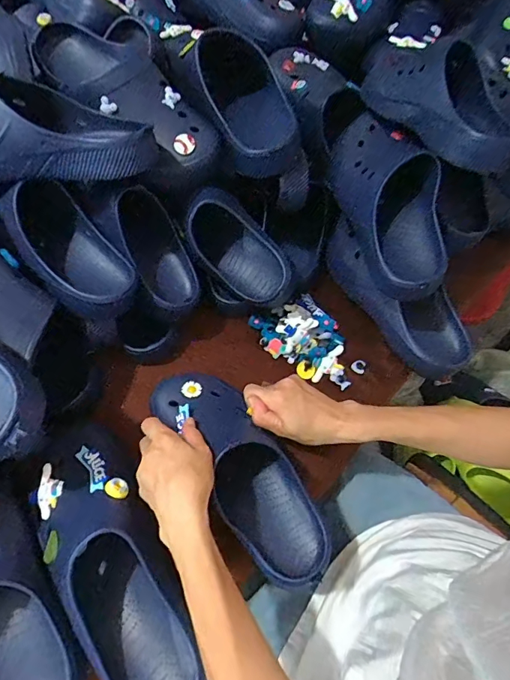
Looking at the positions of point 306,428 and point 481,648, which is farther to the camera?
point 306,428

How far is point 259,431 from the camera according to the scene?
485mm

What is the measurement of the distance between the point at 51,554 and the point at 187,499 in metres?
0.160

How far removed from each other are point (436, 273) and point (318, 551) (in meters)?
0.344

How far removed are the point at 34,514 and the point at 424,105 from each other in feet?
2.128

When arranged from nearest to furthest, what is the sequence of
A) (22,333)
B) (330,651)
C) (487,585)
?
1. (487,585)
2. (22,333)
3. (330,651)

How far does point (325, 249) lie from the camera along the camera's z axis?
68.9 cm

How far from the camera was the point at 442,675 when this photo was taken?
32.8 centimetres

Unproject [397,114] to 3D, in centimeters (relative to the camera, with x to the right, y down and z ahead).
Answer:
(18.5, -29.2, 56.2)

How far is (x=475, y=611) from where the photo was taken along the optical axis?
33.9 cm

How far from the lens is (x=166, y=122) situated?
539 mm

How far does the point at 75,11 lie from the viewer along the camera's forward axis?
2.154 ft

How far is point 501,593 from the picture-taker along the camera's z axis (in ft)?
1.141

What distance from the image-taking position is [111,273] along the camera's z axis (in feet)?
1.791

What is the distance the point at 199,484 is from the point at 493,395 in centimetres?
88.5

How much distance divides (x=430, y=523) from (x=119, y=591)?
15.38 inches

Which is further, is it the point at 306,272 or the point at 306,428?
the point at 306,272

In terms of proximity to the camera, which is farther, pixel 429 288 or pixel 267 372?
pixel 267 372

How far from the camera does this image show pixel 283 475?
509 millimetres

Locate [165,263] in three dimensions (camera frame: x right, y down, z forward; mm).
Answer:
(-126, -108, 606)

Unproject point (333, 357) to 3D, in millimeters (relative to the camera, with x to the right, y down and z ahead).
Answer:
(111, 25, 612)

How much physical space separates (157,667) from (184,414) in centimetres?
24.2

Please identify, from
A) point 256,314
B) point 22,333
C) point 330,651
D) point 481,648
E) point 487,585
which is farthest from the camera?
point 256,314
